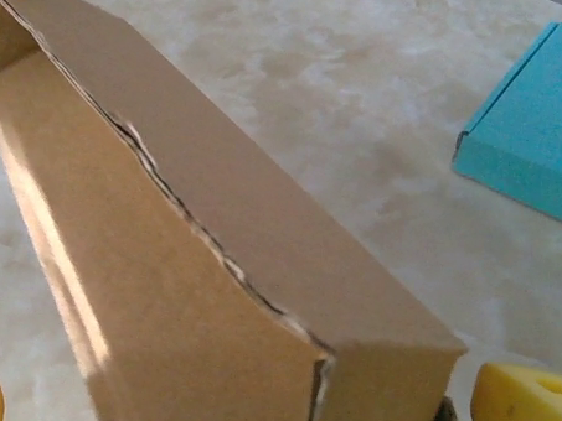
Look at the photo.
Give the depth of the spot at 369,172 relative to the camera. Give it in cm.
Around 31.2 centimeters.
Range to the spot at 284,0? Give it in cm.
It's about 45.1 centimeters away.
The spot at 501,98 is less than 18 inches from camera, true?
yep
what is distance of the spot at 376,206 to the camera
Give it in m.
0.295 meters, roughly.
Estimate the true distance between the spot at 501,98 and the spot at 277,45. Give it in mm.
roughly 187 millimeters
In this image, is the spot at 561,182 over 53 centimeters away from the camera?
nope
